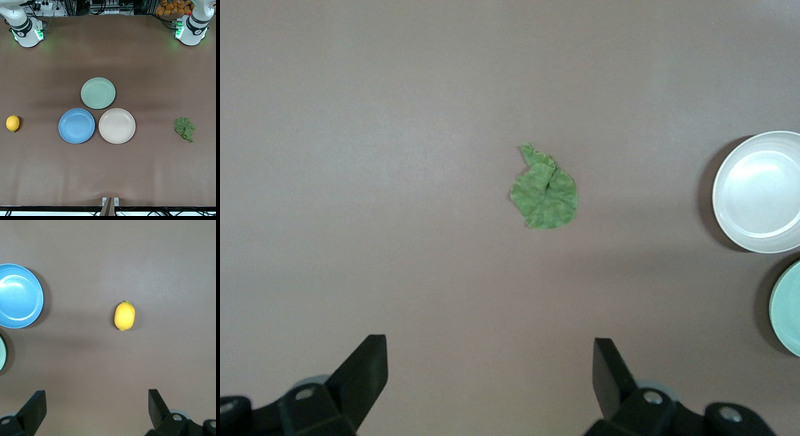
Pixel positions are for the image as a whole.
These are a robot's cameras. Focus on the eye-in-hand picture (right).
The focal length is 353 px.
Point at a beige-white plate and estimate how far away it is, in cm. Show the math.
Pixel: (761, 189)
Edge pixels: (755, 135), (755, 252)
Apparent span = 252 - 135 = 117 px
Physical span ≈ 18.9 cm
Distance from the camera = focal length * physical span / apparent span = 353 * 18.9 / 117 = 57.0 cm
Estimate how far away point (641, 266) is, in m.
0.606
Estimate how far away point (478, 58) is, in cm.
57.0
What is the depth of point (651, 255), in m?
0.604
